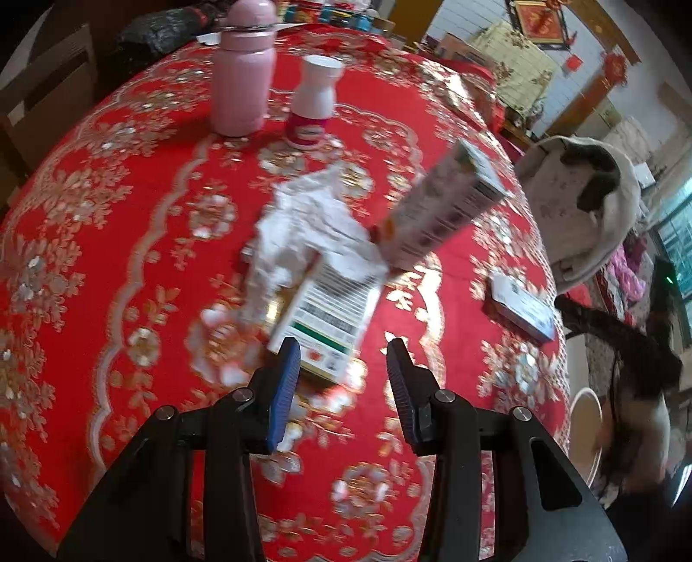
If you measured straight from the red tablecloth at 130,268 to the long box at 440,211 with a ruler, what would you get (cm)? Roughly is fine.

25

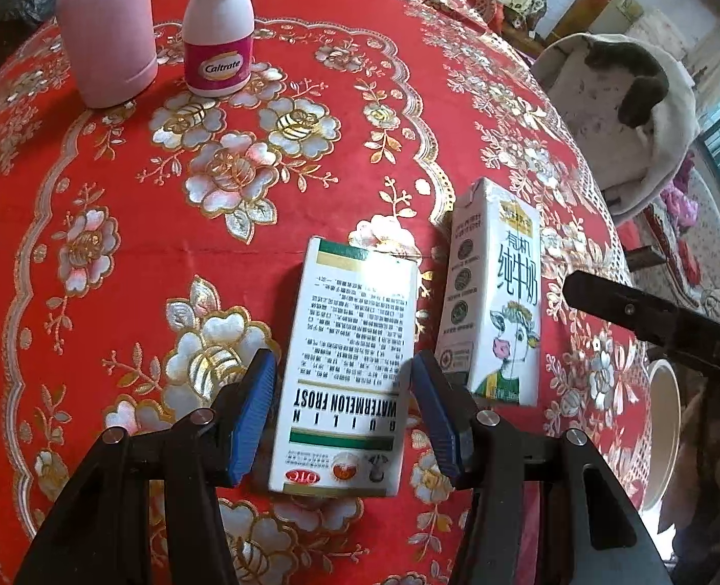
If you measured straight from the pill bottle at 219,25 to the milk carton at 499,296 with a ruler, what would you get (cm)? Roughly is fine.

21

